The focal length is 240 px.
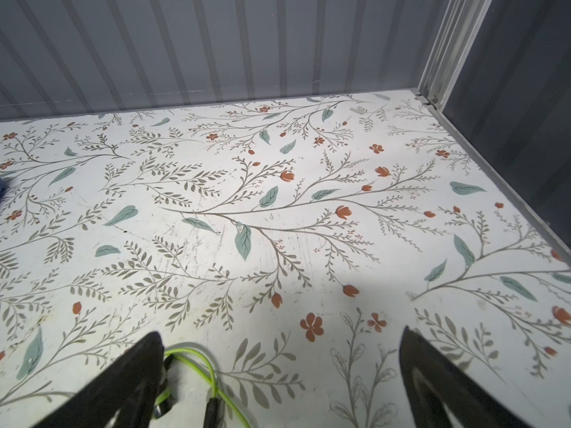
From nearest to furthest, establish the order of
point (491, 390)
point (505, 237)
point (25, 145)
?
1. point (491, 390)
2. point (505, 237)
3. point (25, 145)

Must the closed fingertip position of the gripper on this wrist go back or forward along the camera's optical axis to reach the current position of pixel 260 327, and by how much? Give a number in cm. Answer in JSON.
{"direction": "forward", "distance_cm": 7.6}

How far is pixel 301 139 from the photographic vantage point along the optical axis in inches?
12.18

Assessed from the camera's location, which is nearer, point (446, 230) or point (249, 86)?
point (446, 230)

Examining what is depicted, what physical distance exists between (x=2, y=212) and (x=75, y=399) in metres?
0.308

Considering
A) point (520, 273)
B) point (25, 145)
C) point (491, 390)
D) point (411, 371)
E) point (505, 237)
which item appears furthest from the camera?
point (25, 145)

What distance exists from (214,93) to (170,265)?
0.307 meters

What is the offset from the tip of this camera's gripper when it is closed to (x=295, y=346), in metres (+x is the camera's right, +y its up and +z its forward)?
(0.006, -0.035, 0.068)

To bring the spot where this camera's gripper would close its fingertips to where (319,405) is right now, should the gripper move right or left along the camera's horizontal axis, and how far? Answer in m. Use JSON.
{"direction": "right", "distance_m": 0.020}

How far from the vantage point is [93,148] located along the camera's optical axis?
12.41 inches

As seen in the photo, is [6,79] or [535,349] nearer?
[535,349]

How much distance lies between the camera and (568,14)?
22.4 centimetres

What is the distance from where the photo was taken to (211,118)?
0.350 metres

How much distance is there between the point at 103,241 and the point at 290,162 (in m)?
0.202

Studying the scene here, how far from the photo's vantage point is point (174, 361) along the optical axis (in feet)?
0.525

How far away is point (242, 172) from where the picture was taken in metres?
0.275

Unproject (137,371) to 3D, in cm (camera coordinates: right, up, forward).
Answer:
(-4.9, -4.9, 8.0)

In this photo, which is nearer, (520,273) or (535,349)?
(535,349)

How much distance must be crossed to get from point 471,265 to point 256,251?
177mm

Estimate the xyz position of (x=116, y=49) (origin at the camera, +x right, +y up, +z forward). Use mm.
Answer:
(-250, 228, 351)

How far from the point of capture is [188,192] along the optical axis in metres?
0.258

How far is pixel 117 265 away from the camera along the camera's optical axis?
0.208 metres

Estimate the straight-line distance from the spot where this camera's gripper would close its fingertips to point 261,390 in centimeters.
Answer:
7.7

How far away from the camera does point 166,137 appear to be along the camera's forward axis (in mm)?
325

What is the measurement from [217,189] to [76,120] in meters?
0.286

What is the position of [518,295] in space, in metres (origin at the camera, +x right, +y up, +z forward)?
(0.173, -0.056, 0.179)

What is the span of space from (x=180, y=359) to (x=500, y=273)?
0.245m
